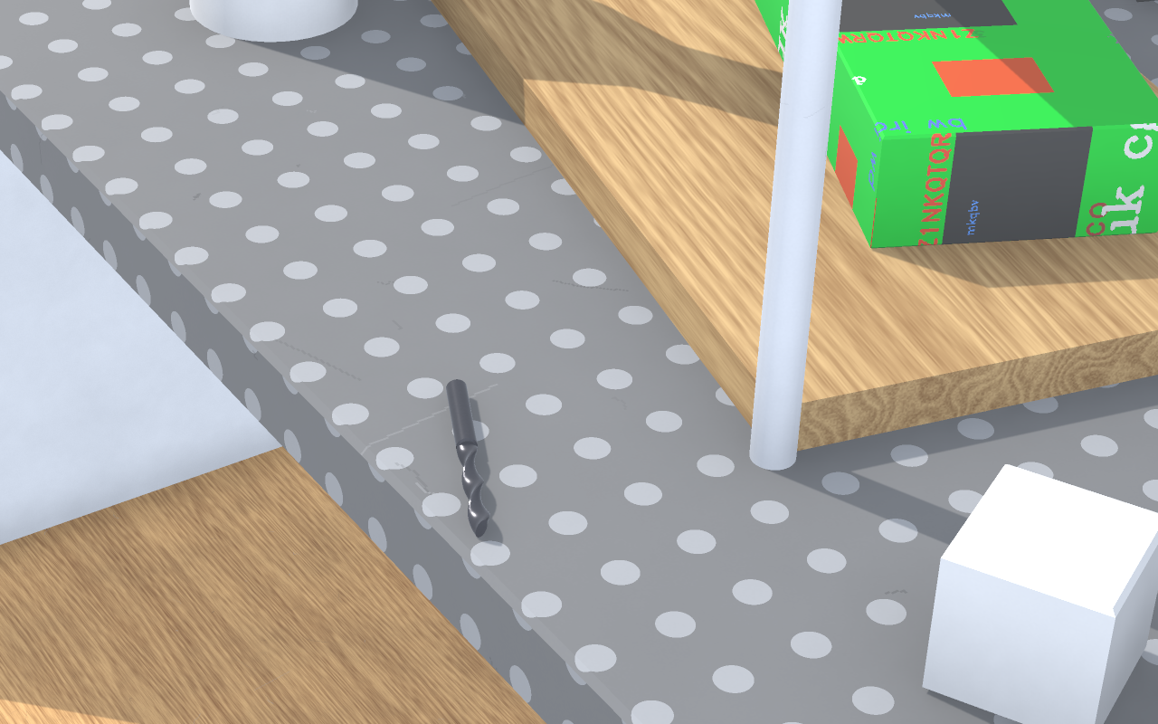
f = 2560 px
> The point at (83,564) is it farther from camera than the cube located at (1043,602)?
Yes.
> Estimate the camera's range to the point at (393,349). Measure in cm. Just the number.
74.0
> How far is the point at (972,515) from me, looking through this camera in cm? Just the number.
61.4
